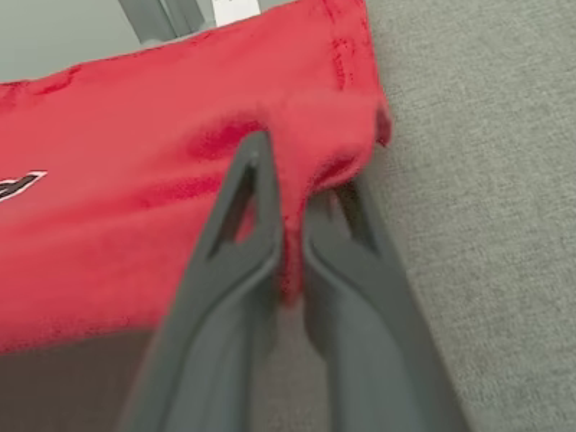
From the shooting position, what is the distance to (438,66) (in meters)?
0.294

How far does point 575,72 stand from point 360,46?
8.7 centimetres

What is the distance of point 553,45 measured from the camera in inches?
11.08

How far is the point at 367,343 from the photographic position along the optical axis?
0.072m

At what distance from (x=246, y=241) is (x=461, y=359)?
12.8 centimetres

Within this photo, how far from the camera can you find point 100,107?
0.329m

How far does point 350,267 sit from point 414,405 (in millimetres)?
18

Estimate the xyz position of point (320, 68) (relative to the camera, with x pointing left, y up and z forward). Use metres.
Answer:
(-0.014, 0.063, 0.297)

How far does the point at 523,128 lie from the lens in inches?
9.90

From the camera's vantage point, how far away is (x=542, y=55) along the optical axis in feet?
0.916

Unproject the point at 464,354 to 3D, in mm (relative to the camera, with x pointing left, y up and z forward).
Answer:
(-47, -36, 198)

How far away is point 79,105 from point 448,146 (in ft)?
0.592

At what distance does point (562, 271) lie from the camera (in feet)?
0.677

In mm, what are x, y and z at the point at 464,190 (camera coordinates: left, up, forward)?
(-58, 9, 238)

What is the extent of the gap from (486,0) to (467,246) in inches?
6.26

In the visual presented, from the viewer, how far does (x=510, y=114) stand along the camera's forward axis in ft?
0.847

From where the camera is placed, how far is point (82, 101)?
13.49 inches
